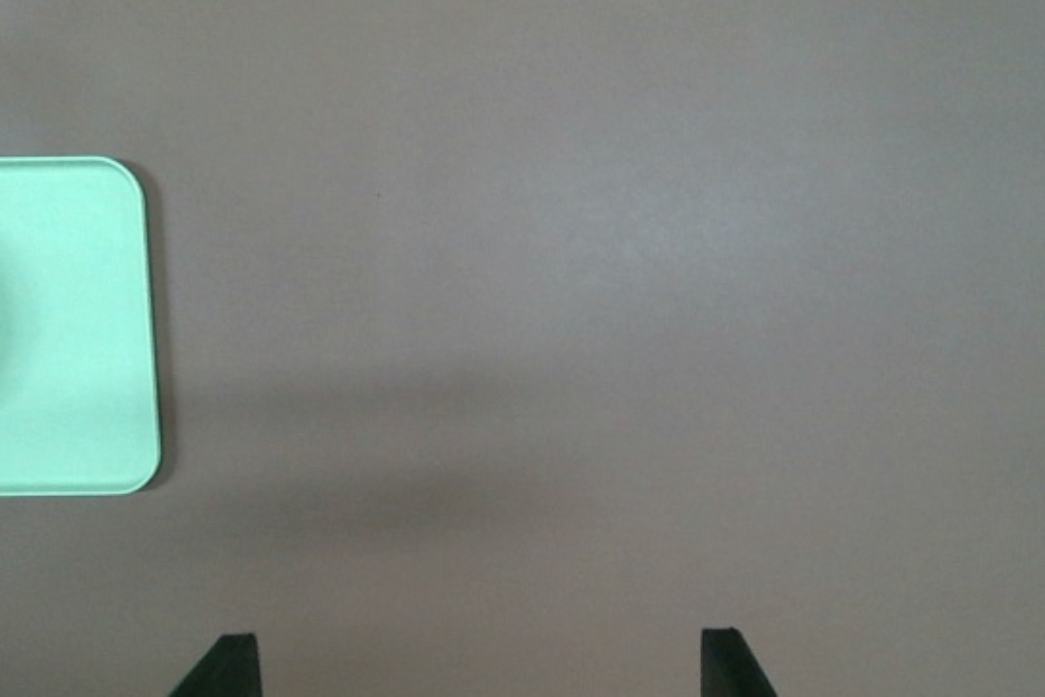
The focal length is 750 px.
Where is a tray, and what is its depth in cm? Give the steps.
Pixel: (33, 364)
Endpoints: (30, 160), (34, 495)
Size in the image = sqrt((34 - 30)^2 + (495 - 160)^2) = 335 px
Real size: about 26.6 cm
Depth = focal length * real size / size in the image = 750 * 26.6 / 335 = 59.6 cm
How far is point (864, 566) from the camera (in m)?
0.607
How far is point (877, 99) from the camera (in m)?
0.571
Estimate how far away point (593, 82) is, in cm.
57.1
